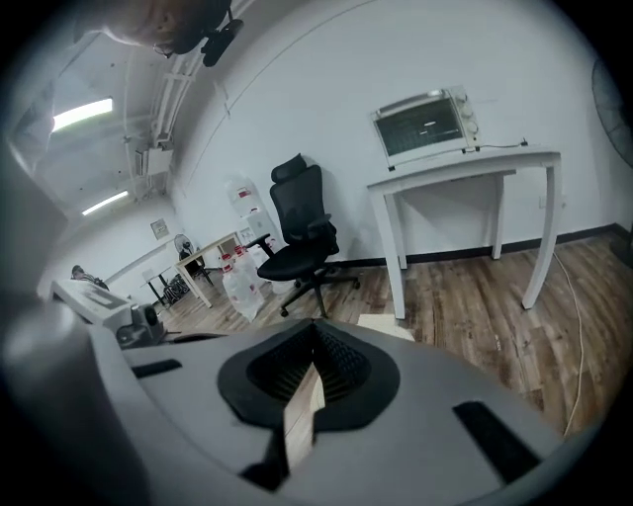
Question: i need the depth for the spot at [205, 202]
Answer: 2.318m

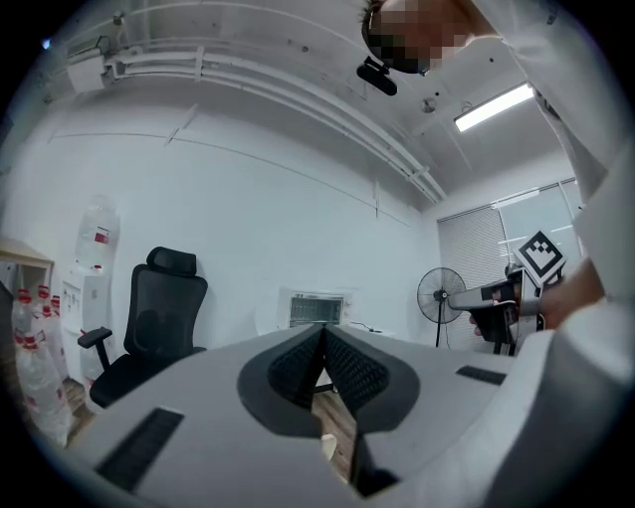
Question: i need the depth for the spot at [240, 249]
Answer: 1.083m

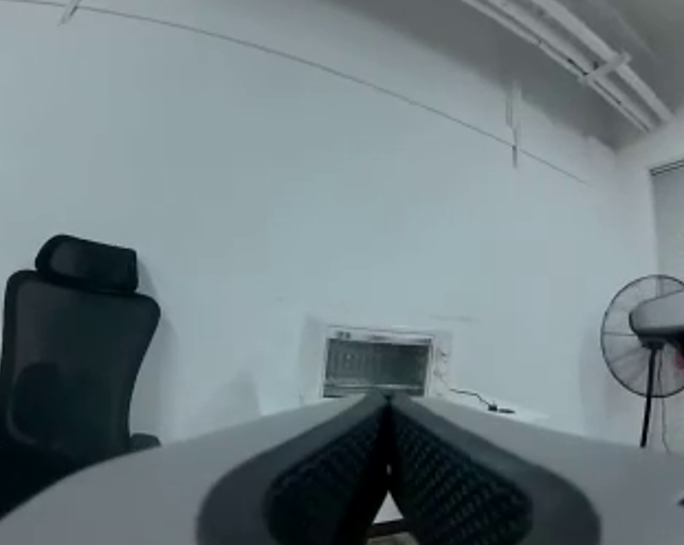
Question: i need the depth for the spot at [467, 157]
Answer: 1.646m

